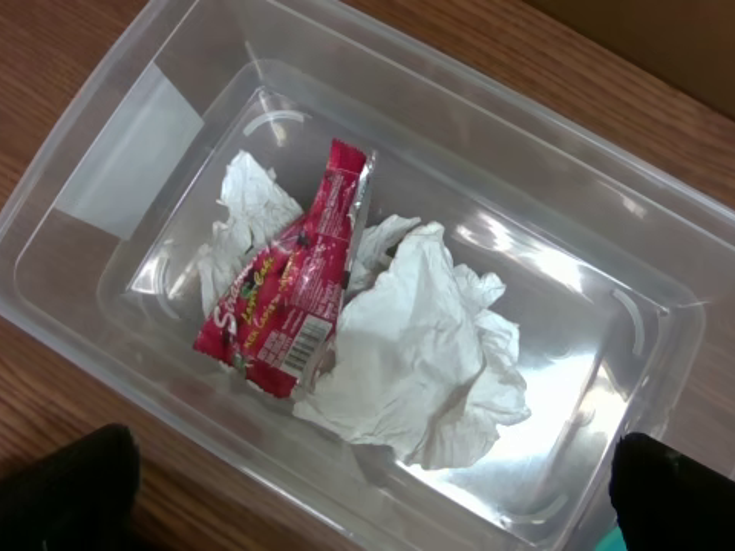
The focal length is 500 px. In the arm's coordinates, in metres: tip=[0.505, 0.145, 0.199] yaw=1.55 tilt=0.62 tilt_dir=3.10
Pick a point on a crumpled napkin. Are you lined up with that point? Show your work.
Crumpled napkin: pixel (415, 352)
Going straight down, the gripper lands at: (369, 394)
Offset right in the image ~ 0.024 m
Offset up in the image ~ 0.021 m
Image right, in the arm's axes = (cos(yaw), sin(yaw)) = (cos(1.55), sin(1.55)) = (0.021, 1.000)
Image up, in the arm's axes = (-sin(yaw), cos(yaw)) = (-1.000, 0.021)
Move = offset right * image right + offset up * image up = 0.024 * (0.021, 1.000) + 0.021 * (-1.000, 0.021) = (-0.020, 0.024) m
New position = tip + move = (0.505, 0.145) + (-0.020, 0.024) = (0.485, 0.169) m
Length of the move = sqrt((-0.020)**2 + 0.024**2) = 0.031 m
Lined up (within 0.02 m)? 0.031 >= 0.02, so no
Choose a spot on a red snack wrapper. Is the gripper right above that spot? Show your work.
Red snack wrapper: pixel (287, 283)
Going straight down, the gripper lands at: (369, 394)
Offset right in the image ~ -0.045 m
Offset up in the image ~ 0.058 m
Image right, in the arm's axes = (cos(yaw), sin(yaw)) = (cos(1.55), sin(1.55)) = (0.021, 1.000)
Image up, in the arm's axes = (-sin(yaw), cos(yaw)) = (-1.000, 0.021)
Move = offset right * image right + offset up * image up = -0.045 * (0.021, 1.000) + 0.058 * (-1.000, 0.021) = (-0.059, -0.044) m
New position = tip + move = (0.505, 0.145) + (-0.059, -0.044) = (0.446, 0.101) m
Length of the move = sqrt((-0.059)**2 + (-0.044)**2) = 0.074 m
Lined up (within 0.02 m)? 0.074 >= 0.02, so no
